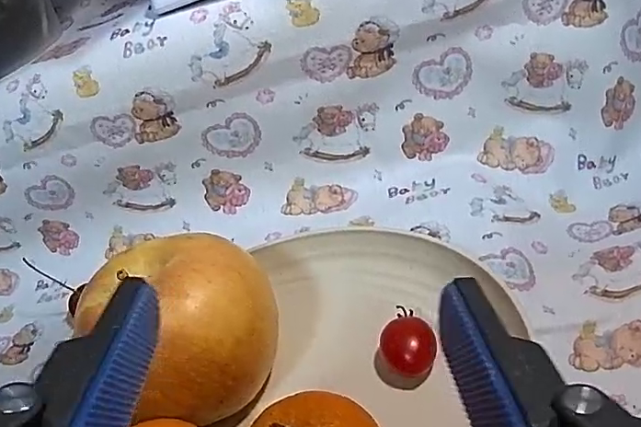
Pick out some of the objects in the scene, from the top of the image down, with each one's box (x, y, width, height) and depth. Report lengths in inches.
- large yellow pear: [74, 233, 204, 193]; 7.8 in
- red cherry tomato: [380, 314, 57, 65]; 8.5 in

